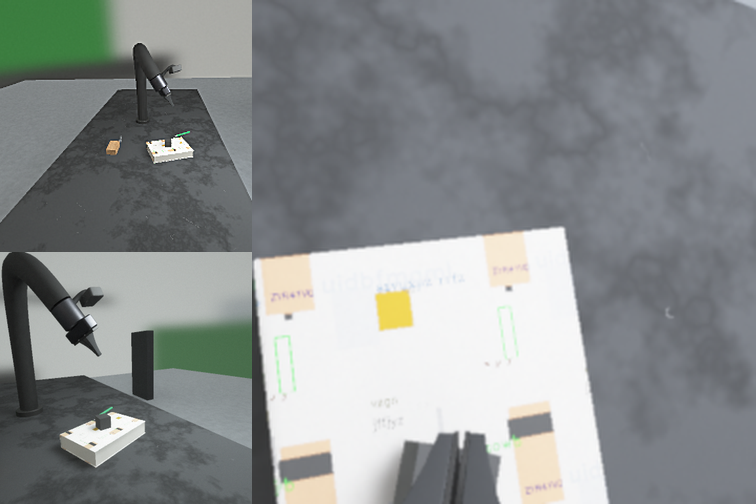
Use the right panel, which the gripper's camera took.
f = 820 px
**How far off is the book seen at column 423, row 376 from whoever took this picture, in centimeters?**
32.2

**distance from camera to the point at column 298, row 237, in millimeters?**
351

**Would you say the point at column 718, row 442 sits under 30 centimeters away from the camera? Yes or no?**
no

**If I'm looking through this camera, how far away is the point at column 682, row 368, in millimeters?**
392

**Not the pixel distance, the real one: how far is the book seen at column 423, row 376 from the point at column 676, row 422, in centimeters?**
13.3

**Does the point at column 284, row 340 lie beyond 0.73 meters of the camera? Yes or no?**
no

